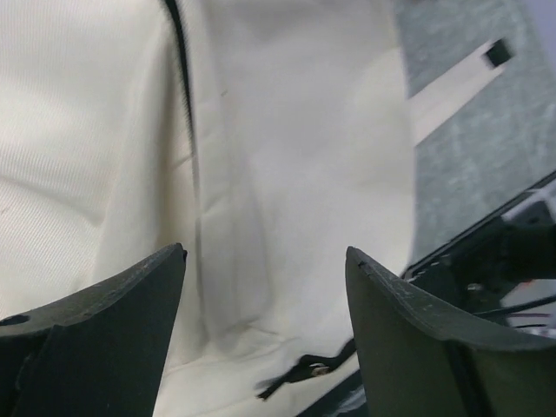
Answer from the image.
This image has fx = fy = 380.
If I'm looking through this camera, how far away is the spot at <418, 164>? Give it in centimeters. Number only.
43.0
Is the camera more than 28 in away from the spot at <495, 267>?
Nope.
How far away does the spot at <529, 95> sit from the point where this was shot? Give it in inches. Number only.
21.2
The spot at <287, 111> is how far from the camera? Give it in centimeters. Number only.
25.3
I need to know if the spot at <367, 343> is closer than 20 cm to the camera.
Yep.
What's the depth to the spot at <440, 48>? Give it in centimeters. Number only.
48.1
